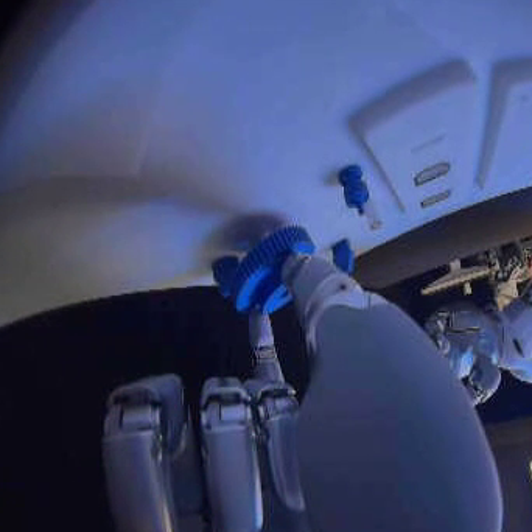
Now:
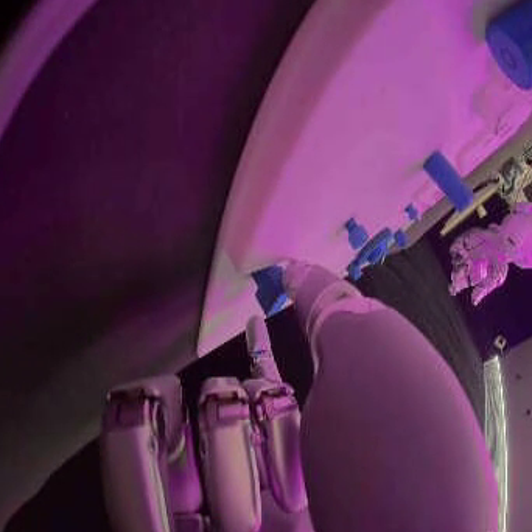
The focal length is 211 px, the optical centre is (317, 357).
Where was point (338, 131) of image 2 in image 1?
out of view
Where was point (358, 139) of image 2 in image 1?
out of view
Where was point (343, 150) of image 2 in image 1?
out of view
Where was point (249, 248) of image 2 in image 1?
moved
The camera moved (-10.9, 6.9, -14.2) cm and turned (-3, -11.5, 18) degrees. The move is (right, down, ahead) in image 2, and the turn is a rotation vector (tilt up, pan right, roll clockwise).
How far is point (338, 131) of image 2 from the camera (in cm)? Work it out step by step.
In image 1: out of view, so can't triangulate
Estimated depth ≈ 5.4 cm
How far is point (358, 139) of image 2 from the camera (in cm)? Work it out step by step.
In image 1: out of view, so can't triangulate
Estimated depth ≈ 6.2 cm
